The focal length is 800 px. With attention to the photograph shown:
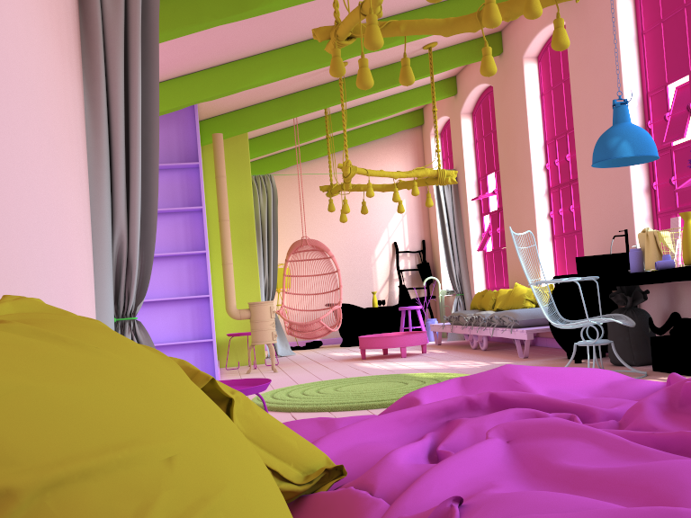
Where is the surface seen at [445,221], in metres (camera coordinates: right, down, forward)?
(1.59, -0.59, 12.60)

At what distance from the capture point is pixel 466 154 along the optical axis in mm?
12425

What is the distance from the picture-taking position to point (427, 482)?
4.99 ft

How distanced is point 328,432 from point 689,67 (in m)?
5.86

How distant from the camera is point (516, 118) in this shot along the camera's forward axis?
33.5ft

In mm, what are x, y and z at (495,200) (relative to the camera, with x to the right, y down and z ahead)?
(2348, -921, 12458)

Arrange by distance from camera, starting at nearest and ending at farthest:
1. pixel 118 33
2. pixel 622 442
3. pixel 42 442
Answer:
pixel 42 442
pixel 622 442
pixel 118 33

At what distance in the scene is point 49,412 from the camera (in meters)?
0.87

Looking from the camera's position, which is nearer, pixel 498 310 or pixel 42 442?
pixel 42 442

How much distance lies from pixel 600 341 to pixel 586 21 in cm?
377

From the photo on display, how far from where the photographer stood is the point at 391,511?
1437 mm

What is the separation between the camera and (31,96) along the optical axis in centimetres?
275

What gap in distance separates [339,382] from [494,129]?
19.6 feet

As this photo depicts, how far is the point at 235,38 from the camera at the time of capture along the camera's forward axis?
23.8 ft

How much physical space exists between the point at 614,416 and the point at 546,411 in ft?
0.59

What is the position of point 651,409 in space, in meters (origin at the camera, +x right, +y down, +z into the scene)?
(0.75, 0.37, 1.90)

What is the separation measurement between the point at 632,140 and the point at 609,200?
6.08ft

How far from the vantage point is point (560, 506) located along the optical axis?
1210 millimetres

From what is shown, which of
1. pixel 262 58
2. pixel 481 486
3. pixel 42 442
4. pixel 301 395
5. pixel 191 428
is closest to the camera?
pixel 42 442

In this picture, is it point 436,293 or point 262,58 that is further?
point 436,293

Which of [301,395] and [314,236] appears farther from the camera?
[314,236]

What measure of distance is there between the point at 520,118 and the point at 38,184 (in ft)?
26.8

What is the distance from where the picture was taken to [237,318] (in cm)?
929
